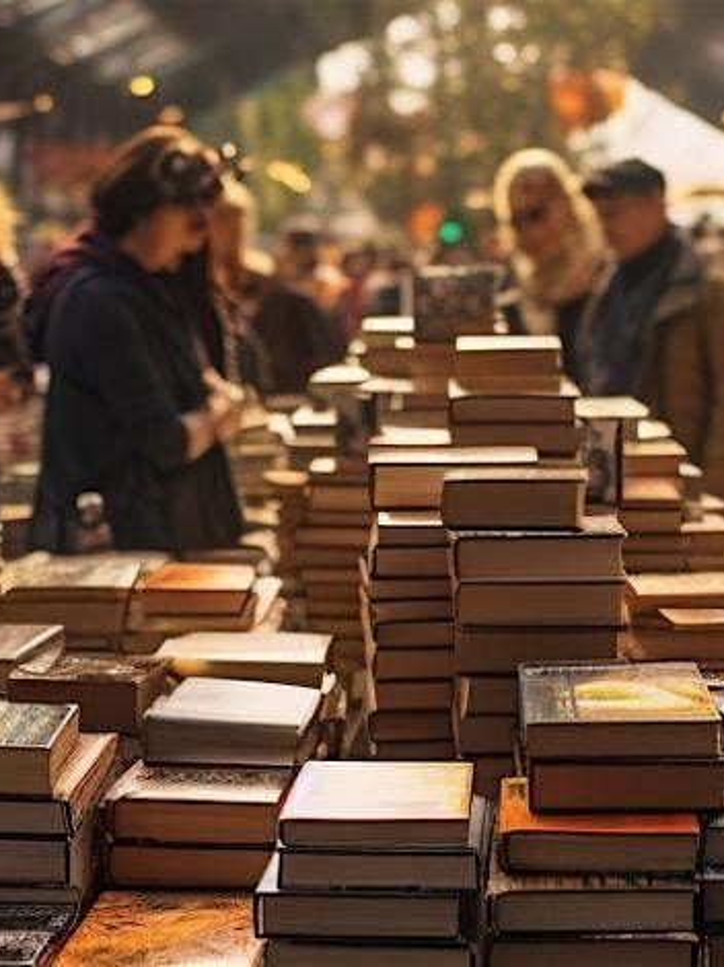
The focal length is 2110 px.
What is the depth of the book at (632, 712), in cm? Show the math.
Endpoints: (520, 713), (719, 710)
Physical span ≈ 21.8 cm
Span in the image = √((719 − 520)² + (713 − 710)²) = 199 px
Depth = focal length × physical span ÷ span in the image = 2110 × 21.8 ÷ 199 = 231.1 cm
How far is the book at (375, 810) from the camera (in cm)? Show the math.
Endpoints: (282, 805), (472, 805)
Physical span ≈ 20.3 cm
Span in the image = 472 − 282 = 190 px
Depth = focal length × physical span ÷ span in the image = 2110 × 20.3 ÷ 190 = 225.4 cm
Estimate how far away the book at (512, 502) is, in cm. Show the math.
Endpoints: (439, 498), (585, 498)
Physical span ≈ 19.0 cm
Span in the image = 585 − 439 = 146 px
Depth = focal length × physical span ÷ span in the image = 2110 × 19.0 ÷ 146 = 274.6 cm
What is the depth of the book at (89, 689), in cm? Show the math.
Endpoints: (9, 675), (160, 695)
Physical span ≈ 19.4 cm
Span in the image = √((160 − 9)² + (695 − 675)²) = 152 px
Depth = focal length × physical span ÷ span in the image = 2110 × 19.4 ÷ 152 = 269.3 cm
